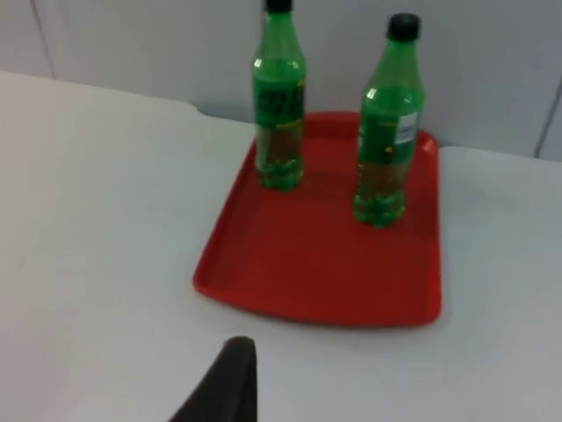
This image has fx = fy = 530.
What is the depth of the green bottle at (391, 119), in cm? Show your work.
Physical span ≈ 6.0 cm
Edge pixels: (361, 114), (418, 124)
Span in pixels = √((418 - 361)² + (124 - 114)²) = 58 px
Distance from the camera = focal length × physical span / span in pixels = 530 × 6.0 / 58 = 54.8 cm
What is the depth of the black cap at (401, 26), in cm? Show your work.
Physical span ≈ 2.9 cm
Edge pixels: (388, 25), (419, 28)
Span in pixels = √((419 - 388)² + (28 - 25)²) = 31 px
Distance from the camera = focal length × physical span / span in pixels = 530 × 2.9 / 31 = 49.6 cm
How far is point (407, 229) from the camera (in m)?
0.637
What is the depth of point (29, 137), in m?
0.820
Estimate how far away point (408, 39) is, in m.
0.519
